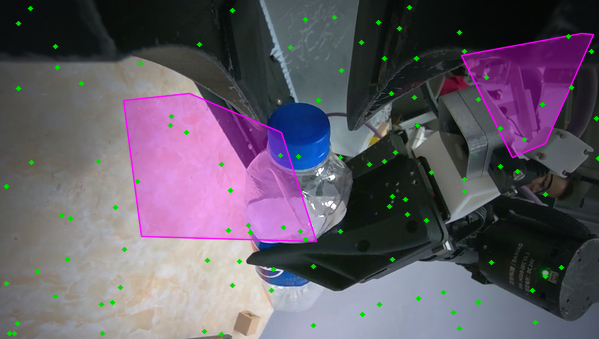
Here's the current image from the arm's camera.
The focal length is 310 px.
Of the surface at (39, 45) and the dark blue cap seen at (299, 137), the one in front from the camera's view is the surface at (39, 45).
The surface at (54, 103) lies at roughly 25 cm from the camera.
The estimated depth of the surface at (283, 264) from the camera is 21 cm.
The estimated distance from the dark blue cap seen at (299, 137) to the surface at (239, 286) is 47 cm.
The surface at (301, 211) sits 17 cm from the camera.
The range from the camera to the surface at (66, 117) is 26 cm.
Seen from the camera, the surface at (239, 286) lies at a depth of 54 cm.
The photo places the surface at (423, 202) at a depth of 19 cm.
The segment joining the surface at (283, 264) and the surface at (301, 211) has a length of 6 cm.
